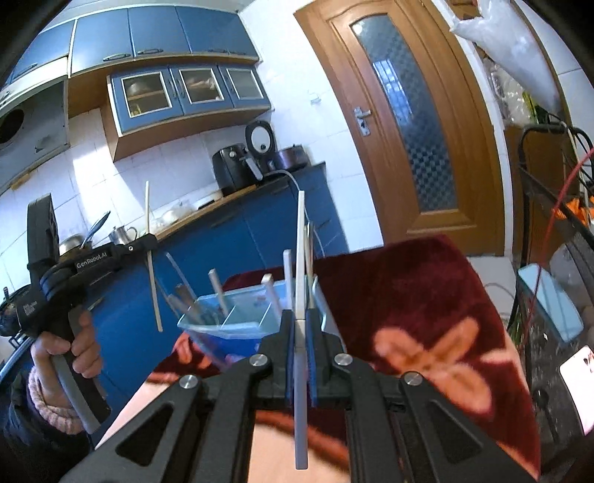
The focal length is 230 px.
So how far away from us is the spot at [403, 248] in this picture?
Approximately 43.5 cm.

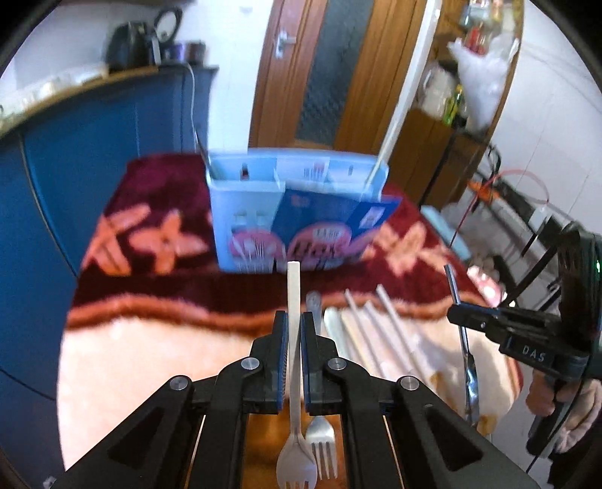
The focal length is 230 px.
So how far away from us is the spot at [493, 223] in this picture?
Approximately 50.4 cm.

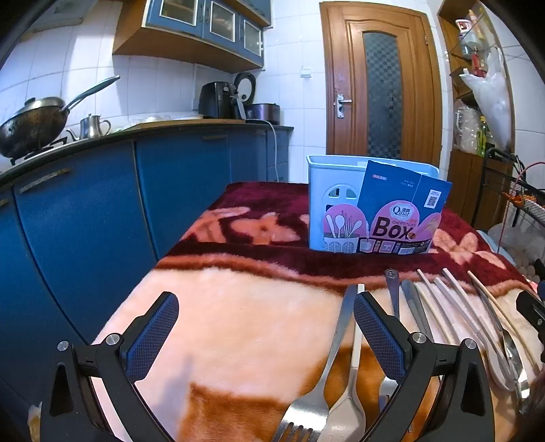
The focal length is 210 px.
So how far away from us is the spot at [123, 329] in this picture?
Approximately 13.8 cm.

